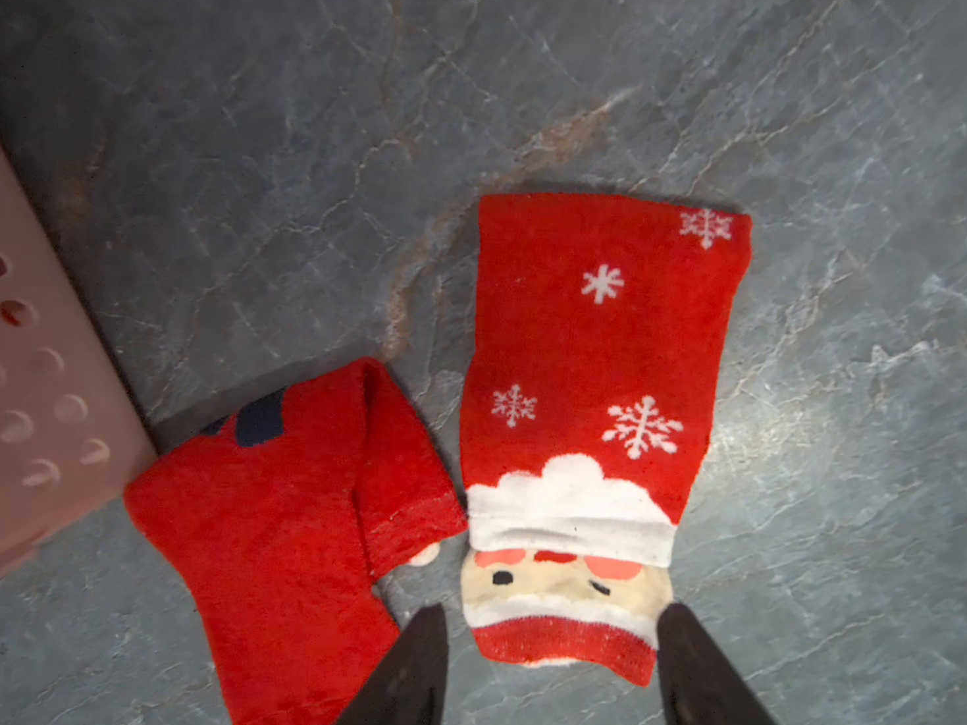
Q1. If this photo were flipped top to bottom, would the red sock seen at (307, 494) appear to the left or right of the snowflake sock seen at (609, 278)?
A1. left

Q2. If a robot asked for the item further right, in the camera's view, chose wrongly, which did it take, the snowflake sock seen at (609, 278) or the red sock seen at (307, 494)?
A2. the red sock

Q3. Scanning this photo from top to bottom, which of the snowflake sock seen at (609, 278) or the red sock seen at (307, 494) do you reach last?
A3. the red sock

